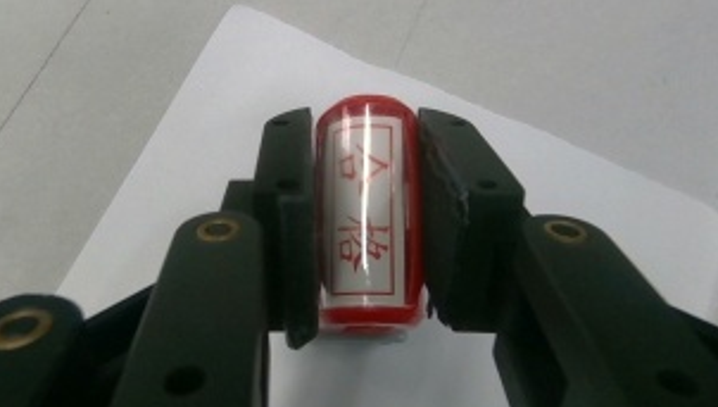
measured depth of point (224, 51) (inches): 5.8
the red stamp at (367, 210) camera distance (inches): 4.1
point (89, 58) vs point (319, 148) closest: point (319, 148)
proximity winner point (89, 229) vs point (559, 82): point (89, 229)
